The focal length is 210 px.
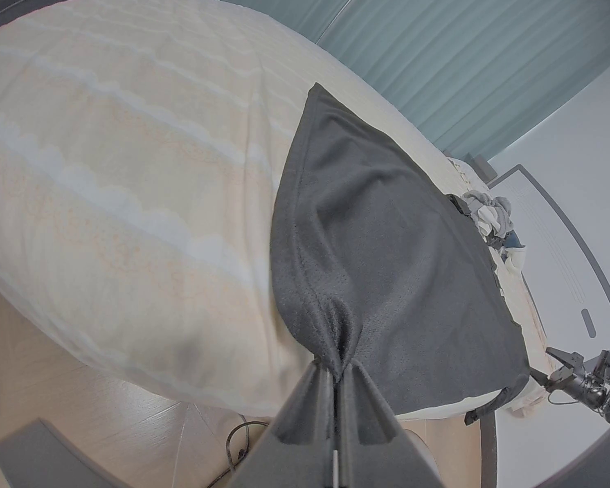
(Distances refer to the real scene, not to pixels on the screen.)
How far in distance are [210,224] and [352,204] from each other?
0.118 metres

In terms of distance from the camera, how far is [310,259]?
118 mm

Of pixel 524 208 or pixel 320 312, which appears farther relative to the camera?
pixel 524 208

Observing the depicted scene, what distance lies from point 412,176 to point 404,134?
16.28 inches

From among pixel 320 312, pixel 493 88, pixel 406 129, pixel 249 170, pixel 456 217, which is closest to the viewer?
pixel 320 312

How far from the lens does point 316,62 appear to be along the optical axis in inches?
20.61

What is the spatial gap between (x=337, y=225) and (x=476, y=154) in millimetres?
2174

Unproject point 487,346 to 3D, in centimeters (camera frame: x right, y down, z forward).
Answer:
(22.7, 12.9, 19.0)

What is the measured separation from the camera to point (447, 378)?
135 millimetres

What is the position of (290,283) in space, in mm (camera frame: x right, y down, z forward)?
(-7, 19, 102)

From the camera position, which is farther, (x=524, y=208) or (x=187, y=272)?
(x=524, y=208)

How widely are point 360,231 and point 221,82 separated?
21.1 centimetres

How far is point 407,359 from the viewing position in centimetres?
12.5

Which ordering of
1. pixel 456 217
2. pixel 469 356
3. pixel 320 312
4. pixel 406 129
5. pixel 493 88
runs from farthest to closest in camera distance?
pixel 493 88, pixel 406 129, pixel 456 217, pixel 469 356, pixel 320 312

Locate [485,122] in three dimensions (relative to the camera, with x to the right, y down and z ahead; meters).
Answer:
(1.455, -1.050, 1.237)

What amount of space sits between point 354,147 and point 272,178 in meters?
0.151

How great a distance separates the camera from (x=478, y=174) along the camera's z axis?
1426 millimetres

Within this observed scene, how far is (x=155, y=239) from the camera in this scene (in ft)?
0.299

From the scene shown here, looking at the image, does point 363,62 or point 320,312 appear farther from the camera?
point 363,62

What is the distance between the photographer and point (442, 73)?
1097 mm

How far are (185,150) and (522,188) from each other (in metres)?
1.980

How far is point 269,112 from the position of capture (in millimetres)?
200

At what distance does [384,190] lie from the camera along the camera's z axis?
0.232 m
